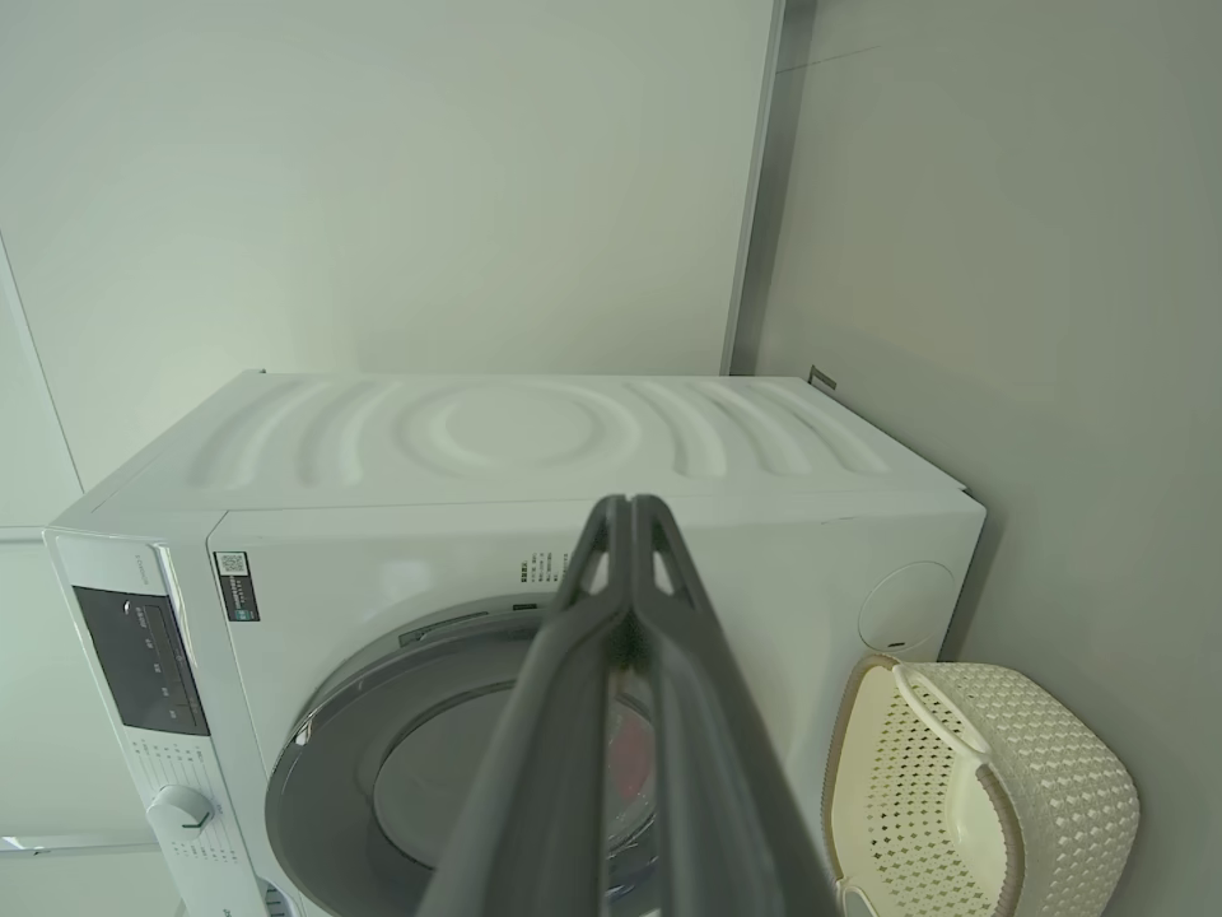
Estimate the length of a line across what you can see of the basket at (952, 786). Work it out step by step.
True span ≈ 27.3 cm
Endpoints: (825, 786), (1133, 786)
Span in the image = 1133 - 825 = 308 px
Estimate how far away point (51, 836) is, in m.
1.388
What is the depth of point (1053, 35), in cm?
56.8
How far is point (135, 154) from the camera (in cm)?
81.8
